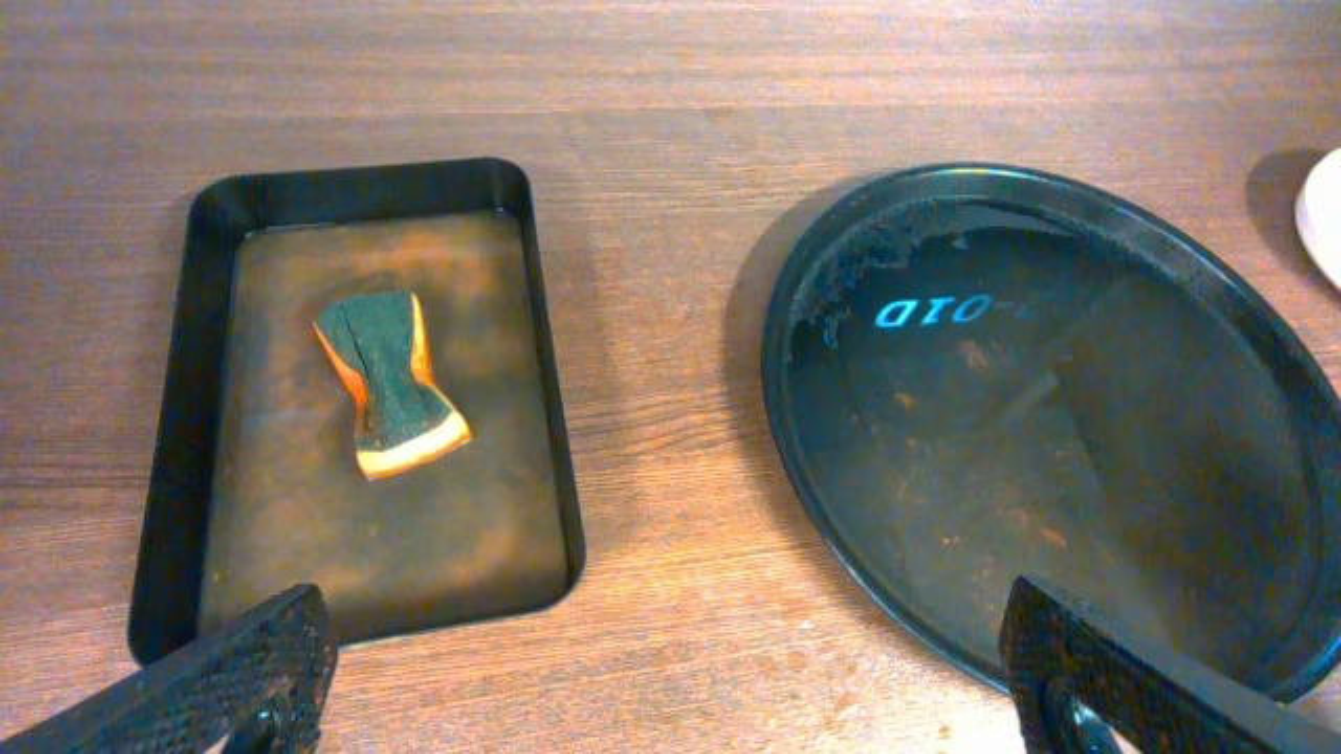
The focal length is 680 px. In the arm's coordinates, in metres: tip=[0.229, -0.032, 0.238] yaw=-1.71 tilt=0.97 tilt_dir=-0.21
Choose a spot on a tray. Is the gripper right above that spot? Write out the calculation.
Tray: pixel (434, 547)
Where the gripper would land: (611, 714)
Gap right in the picture ≈ -0.090 m
Gap up in the picture ≈ 0.072 m
Picture right, in the arm's axes = (cos(yaw), sin(yaw)) = (cos(-1.71), sin(-1.71)) = (-0.139, -0.990)
Picture up, in the arm's axes = (-sin(yaw), cos(yaw)) = (0.990, -0.139)
Move = gap right × picture right + gap up × picture up = -0.090 × (-0.139, -0.990) + 0.072 × (0.990, -0.139) = (0.084, 0.079) m
Goal = tip + move = (0.229, -0.032) + (0.084, 0.079) = (0.313, 0.047) m
Distance to move = √(0.084² + 0.079²) = 0.115 m
Lined up (within 0.02 m)? 0.115 ≥ 0.02, so no
